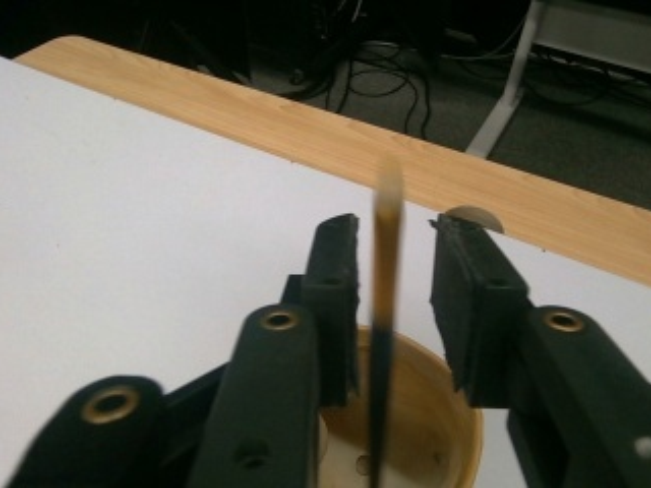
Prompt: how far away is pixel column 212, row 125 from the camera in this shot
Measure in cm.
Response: 42.9 centimetres

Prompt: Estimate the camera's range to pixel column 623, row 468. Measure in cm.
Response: 4.3 centimetres

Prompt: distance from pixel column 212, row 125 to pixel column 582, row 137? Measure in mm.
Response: 1435 millimetres

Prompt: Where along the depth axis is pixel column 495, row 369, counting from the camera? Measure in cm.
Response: 7.8 centimetres

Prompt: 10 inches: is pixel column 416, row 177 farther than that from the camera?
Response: yep

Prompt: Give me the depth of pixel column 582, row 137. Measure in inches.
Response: 56.7 inches

